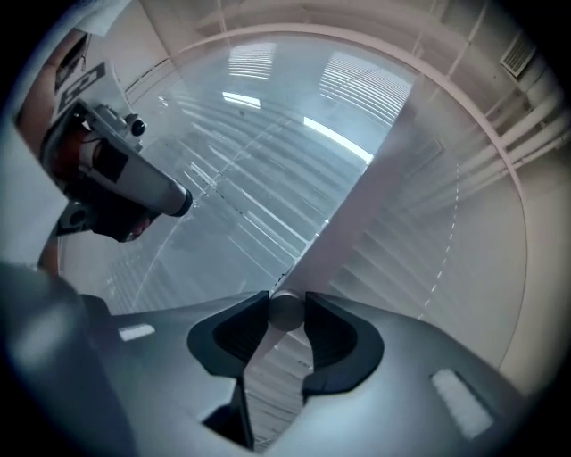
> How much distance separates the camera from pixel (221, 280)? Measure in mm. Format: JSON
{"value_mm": 144}
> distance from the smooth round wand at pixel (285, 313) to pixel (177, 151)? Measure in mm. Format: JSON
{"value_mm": 320}
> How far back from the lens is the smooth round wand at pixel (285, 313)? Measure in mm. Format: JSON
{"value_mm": 96}
